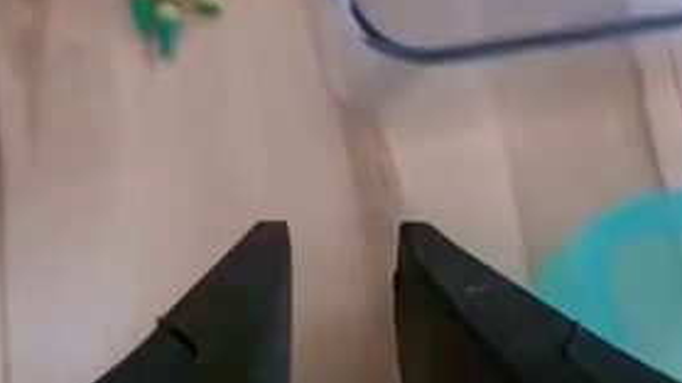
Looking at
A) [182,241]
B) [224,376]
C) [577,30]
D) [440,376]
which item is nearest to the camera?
[224,376]

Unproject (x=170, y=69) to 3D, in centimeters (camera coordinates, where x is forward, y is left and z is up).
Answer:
(27.3, 6.0, 4.2)

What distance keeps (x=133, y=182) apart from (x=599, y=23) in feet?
0.584

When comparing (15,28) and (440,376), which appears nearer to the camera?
(440,376)

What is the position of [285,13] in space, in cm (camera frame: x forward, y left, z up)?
(28.1, 2.0, 6.4)

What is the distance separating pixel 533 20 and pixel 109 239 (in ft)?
0.556

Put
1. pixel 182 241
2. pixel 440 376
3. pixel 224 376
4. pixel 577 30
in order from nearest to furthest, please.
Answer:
pixel 224 376, pixel 440 376, pixel 182 241, pixel 577 30

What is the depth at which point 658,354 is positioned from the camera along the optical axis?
28.0 cm

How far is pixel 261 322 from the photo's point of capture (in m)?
0.076

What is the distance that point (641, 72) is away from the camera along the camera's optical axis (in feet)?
0.972

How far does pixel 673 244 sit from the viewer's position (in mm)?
286

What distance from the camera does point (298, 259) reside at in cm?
26.9

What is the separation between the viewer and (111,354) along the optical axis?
0.840ft

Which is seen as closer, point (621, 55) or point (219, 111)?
point (219, 111)

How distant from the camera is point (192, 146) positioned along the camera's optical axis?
0.884 ft

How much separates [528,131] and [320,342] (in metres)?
0.104

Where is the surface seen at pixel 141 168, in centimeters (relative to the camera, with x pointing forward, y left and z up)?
(26.6, 6.8, 0.8)

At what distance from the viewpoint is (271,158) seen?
0.895ft

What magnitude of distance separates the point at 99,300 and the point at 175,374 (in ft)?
0.669

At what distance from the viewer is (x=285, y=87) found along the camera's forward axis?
10.91 inches

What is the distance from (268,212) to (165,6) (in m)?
0.080

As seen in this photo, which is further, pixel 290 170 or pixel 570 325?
pixel 290 170

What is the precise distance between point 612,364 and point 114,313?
21.2 cm
